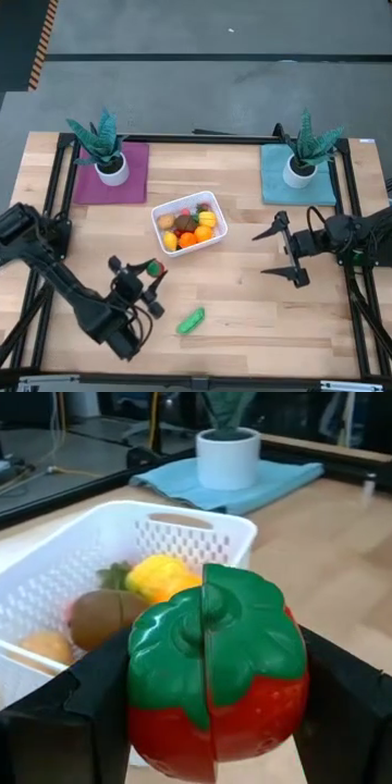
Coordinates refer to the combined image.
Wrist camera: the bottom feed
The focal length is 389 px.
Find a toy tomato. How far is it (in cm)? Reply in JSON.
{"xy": [215, 671], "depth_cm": 7.4}
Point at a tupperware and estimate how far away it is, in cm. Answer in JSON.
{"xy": [99, 577], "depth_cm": 35.3}
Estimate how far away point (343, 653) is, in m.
0.080
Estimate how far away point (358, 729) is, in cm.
6.0
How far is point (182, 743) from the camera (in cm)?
7.6
